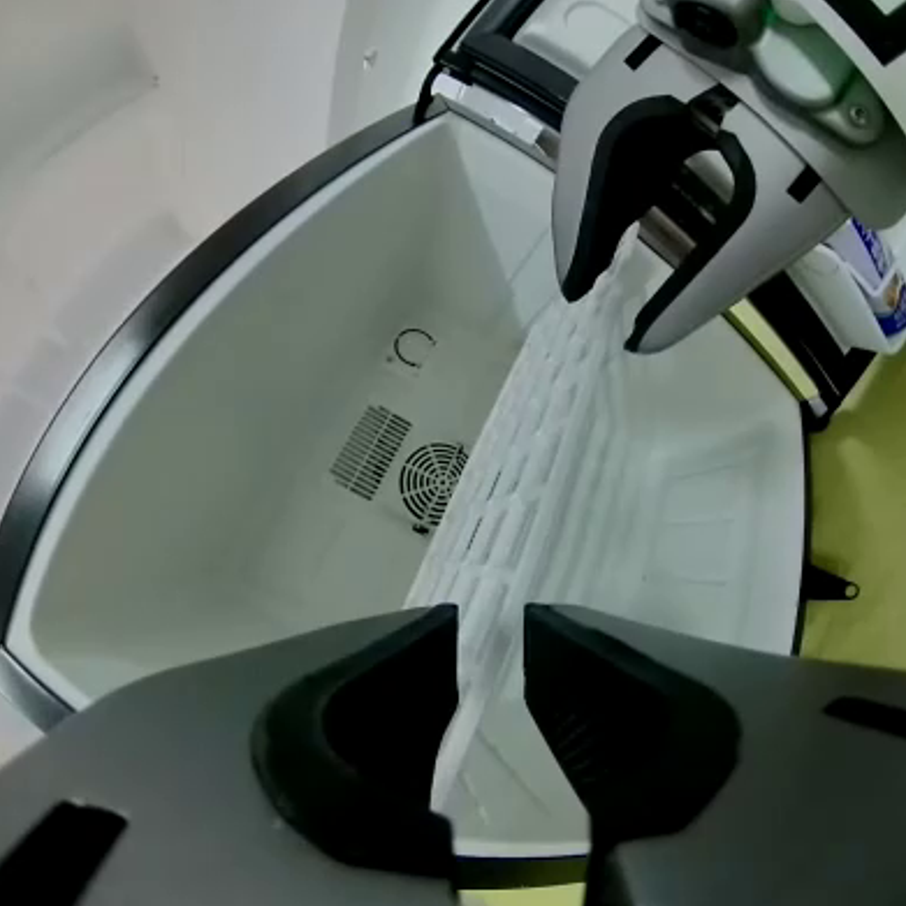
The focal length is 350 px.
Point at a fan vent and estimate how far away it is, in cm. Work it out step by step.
Pixel: (432, 483)
Endpoints: (410, 517), (442, 443)
Size in the image = √((442 - 410)² + (517 - 443)²) = 81 px
True size ≈ 7.9 cm
Distance = focal length · true size / size in the image = 350 · 7.9 / 81 = 34.1 cm
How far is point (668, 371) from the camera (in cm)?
32.4
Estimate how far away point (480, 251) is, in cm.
29.3
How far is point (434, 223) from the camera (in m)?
0.276
